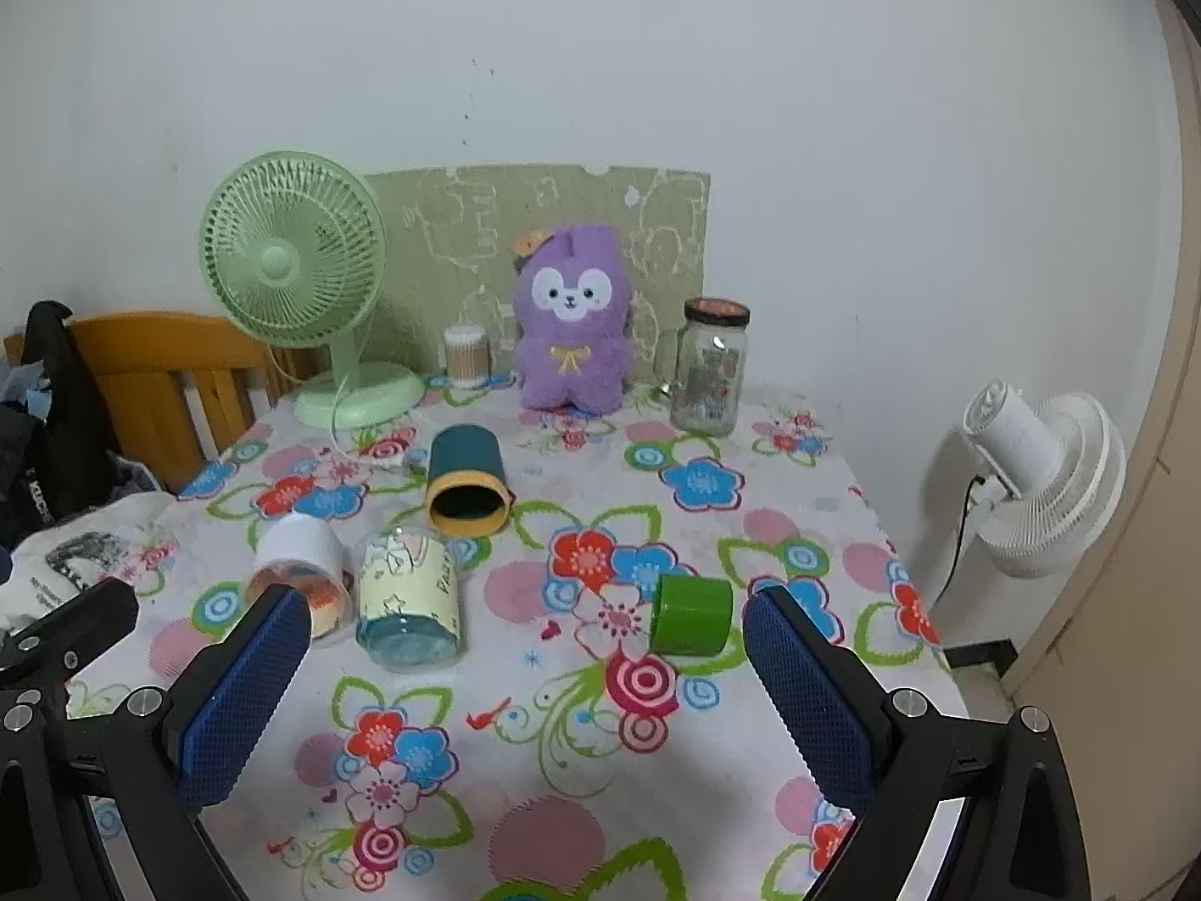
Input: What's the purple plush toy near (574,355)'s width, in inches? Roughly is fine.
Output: 5
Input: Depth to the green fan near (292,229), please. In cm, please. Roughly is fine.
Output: 45
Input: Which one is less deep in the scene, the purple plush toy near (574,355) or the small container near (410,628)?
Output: small container
